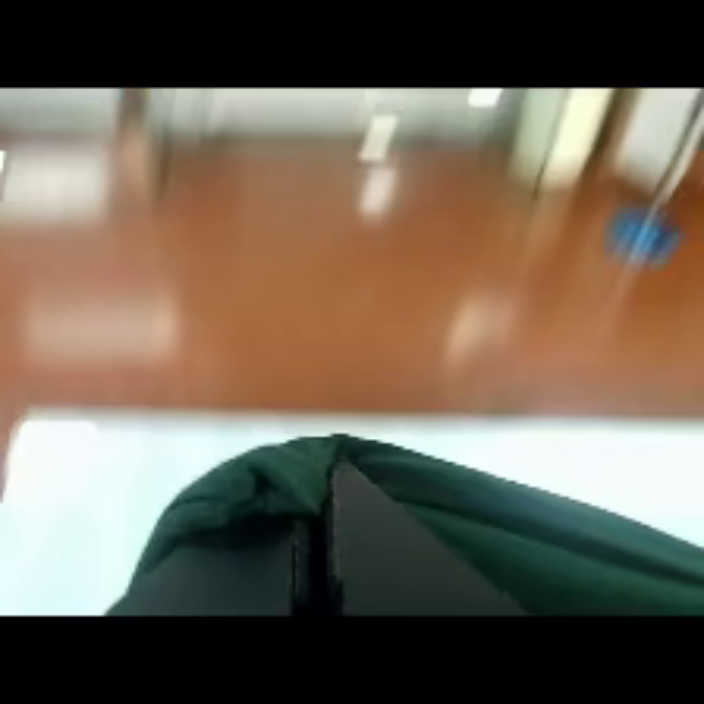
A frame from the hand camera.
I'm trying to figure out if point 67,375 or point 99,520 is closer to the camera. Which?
Point 99,520.
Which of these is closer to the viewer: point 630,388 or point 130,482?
Point 130,482.
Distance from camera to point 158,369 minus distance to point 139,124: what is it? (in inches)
Around -20 inches.
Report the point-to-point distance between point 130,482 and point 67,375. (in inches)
Around 9 inches.
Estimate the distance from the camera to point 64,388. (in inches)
Around 39 inches.
